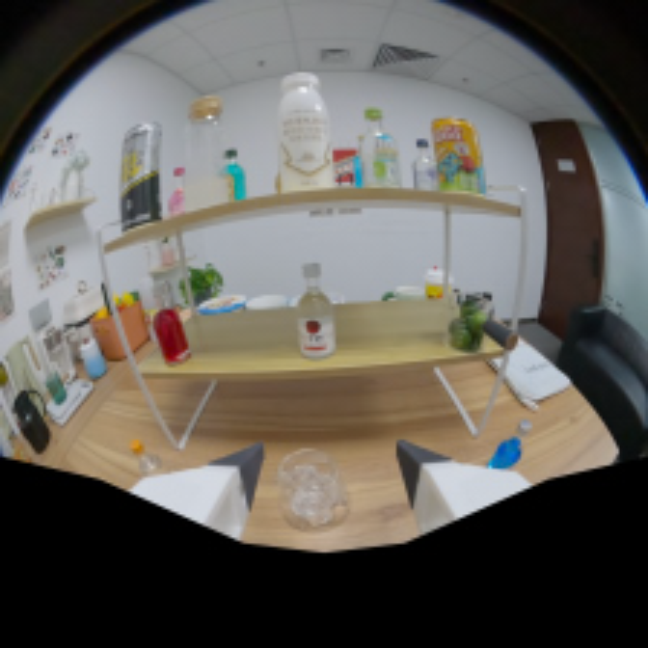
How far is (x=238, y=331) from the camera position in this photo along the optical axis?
359 mm

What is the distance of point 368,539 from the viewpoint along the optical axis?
0.201m

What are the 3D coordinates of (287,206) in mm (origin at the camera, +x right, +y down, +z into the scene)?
(-34, -110, 215)

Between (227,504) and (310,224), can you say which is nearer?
(227,504)

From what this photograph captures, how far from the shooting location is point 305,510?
0.680 ft

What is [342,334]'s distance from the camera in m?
0.326

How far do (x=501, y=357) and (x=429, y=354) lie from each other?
0.102 meters

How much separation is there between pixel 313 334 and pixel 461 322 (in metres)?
0.160

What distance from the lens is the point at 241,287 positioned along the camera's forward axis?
6.976 ft

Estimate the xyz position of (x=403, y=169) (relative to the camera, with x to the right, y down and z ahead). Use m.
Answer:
(0.653, -1.290, 1.715)

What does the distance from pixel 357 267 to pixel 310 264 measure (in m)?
1.893

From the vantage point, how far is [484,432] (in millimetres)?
318

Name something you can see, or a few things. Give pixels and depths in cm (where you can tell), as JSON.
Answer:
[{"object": "tabletop", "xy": [363, 420], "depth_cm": 38.9}, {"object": "clear bottle", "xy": [313, 313]}, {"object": "shelf", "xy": [276, 354], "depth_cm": 28.8}, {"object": "glass cup", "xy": [313, 487]}, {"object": "blue-capped bottle", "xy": [504, 452], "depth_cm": 22.2}]

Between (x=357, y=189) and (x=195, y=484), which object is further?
(x=357, y=189)

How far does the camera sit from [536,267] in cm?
201.2

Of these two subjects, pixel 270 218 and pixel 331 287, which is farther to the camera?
pixel 331 287

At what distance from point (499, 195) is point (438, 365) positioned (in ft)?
8.244

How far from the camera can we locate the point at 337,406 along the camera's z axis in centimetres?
42.7
